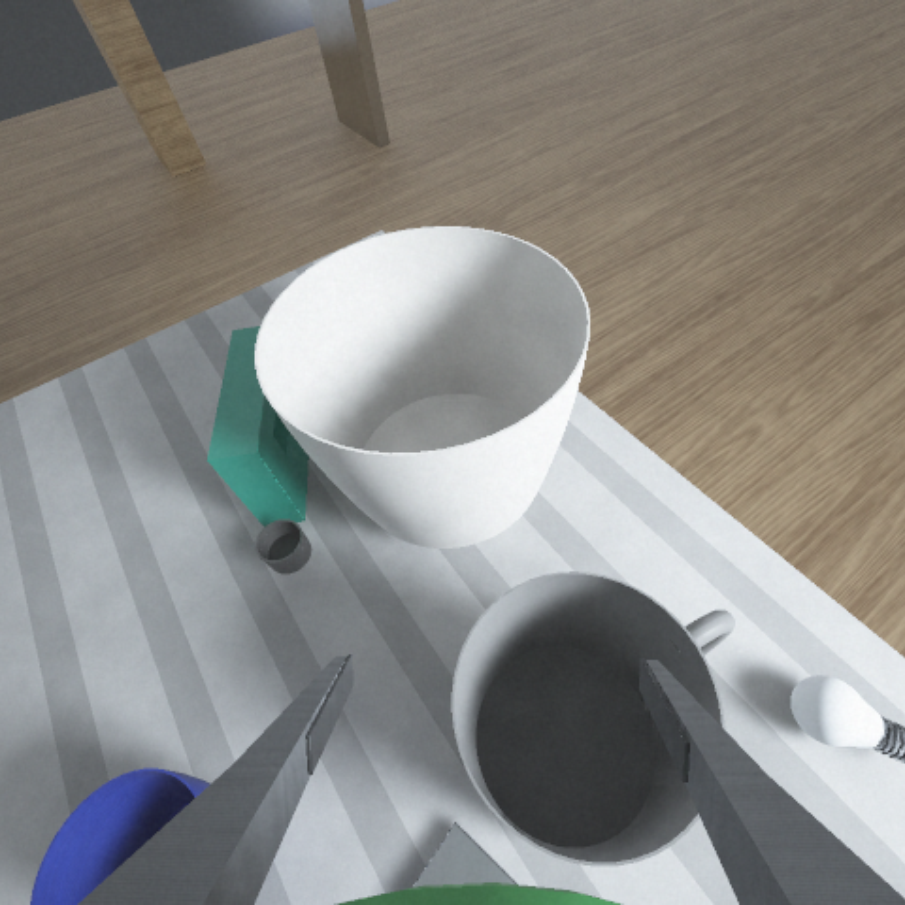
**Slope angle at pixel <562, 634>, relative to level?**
89 degrees

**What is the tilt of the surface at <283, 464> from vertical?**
0 degrees

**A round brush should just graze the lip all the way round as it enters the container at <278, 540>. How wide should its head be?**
1.1 inches

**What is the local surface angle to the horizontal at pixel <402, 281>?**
84 degrees

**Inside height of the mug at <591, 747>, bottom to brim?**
4.2 inches

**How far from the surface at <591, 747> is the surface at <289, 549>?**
8.7 inches

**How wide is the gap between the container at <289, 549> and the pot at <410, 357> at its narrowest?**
1.5 inches

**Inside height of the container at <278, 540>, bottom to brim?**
0.6 inches

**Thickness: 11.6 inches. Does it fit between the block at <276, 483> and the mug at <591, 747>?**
no

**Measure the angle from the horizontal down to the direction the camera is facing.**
54 degrees

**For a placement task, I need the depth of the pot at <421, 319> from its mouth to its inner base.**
5.3 inches

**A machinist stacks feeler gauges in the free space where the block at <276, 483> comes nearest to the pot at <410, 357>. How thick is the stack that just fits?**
0.9 inches

